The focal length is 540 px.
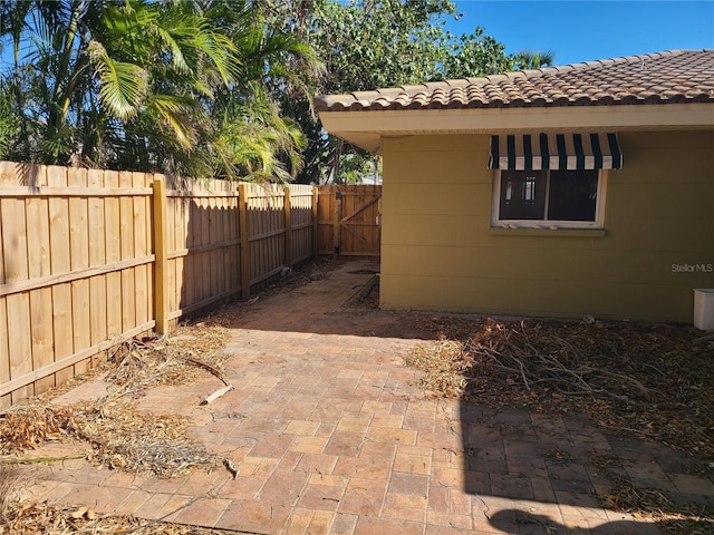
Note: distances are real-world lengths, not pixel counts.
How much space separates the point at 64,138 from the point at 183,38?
6.22 feet

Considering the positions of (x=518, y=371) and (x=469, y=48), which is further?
(x=469, y=48)

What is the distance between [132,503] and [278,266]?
8130 mm

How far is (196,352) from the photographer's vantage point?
19.8ft

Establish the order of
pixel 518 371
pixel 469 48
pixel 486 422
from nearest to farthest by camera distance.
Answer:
1. pixel 486 422
2. pixel 518 371
3. pixel 469 48

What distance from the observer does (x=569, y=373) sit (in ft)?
17.0

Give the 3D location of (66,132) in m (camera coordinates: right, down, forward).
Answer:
(-3.40, -1.58, 6.32)

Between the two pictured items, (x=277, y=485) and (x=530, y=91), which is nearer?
(x=277, y=485)

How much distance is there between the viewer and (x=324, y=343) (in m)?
6.54

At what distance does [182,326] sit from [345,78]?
10264 mm

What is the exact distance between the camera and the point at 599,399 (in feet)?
15.6

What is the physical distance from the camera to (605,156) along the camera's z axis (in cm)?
692

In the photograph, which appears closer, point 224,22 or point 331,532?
point 331,532

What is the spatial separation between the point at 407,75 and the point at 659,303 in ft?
34.0

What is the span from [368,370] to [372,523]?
262cm

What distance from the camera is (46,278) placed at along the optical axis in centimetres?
462

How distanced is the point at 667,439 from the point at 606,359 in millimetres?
1791

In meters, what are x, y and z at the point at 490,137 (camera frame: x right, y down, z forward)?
(1.84, -1.79, 7.45)

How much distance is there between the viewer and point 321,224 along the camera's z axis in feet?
49.3

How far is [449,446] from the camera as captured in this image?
391 centimetres

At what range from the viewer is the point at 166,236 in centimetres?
652

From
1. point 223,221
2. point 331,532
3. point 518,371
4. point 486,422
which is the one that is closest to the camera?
point 331,532

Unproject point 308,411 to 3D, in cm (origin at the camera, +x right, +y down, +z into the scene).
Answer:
(-40, 120, 450)
